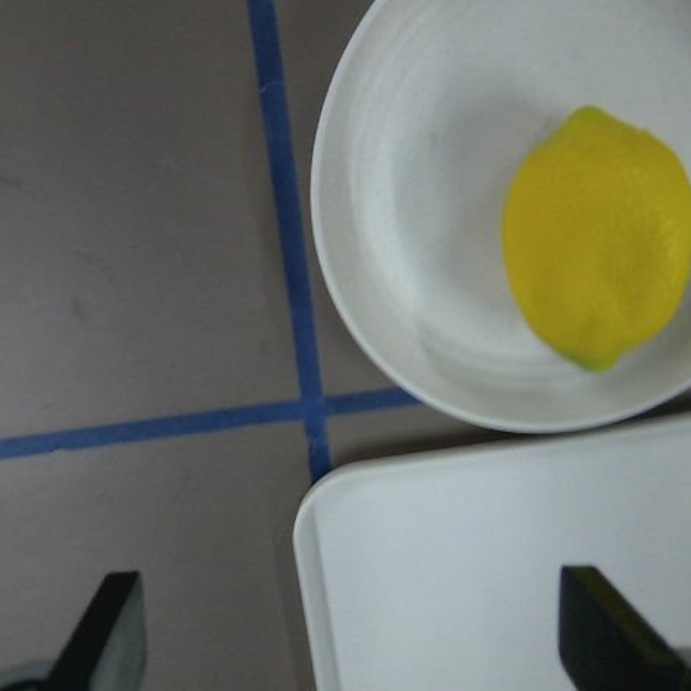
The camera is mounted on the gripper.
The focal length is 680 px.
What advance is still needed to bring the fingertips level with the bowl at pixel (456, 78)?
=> Along where the gripper points, the separation between its tips and the bowl at pixel (456, 78) is 11.1 cm.
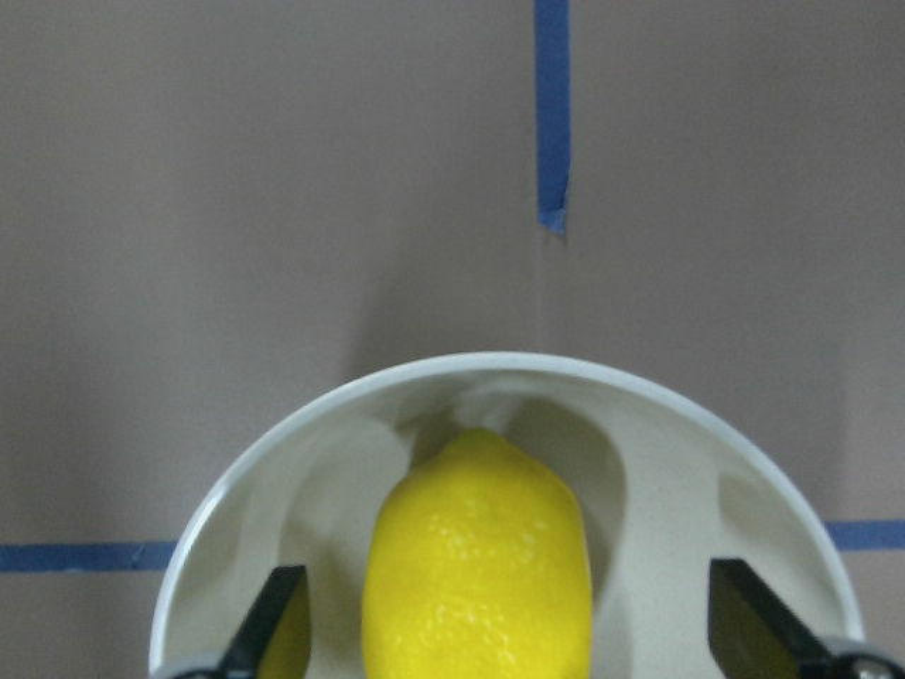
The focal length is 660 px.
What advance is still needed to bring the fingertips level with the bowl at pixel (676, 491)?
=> Along where the gripper points, the separation between its tips and the bowl at pixel (676, 491) is 4.3 cm.
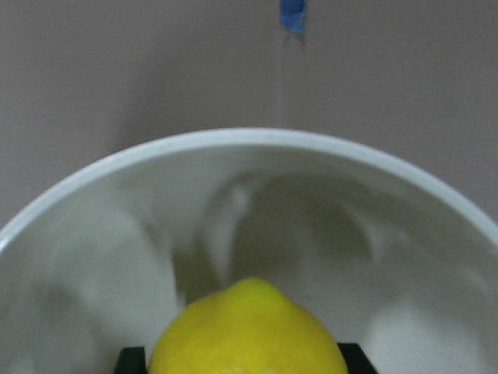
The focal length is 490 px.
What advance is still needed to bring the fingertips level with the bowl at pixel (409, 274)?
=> Along where the gripper points, the separation between its tips and the bowl at pixel (409, 274) is 2.1 cm.
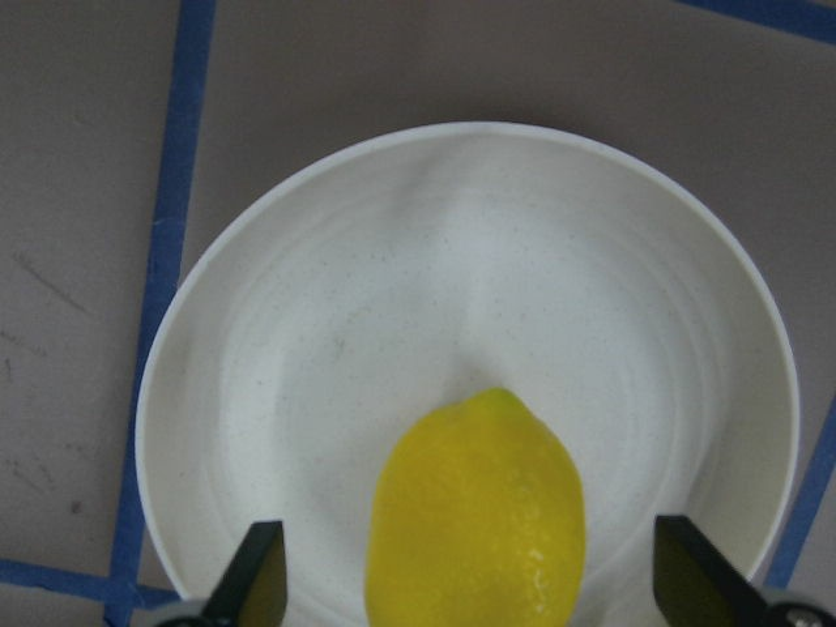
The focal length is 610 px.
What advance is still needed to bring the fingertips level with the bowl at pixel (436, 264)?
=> Along where the gripper points, the separation between its tips and the bowl at pixel (436, 264) is 3.4 cm.
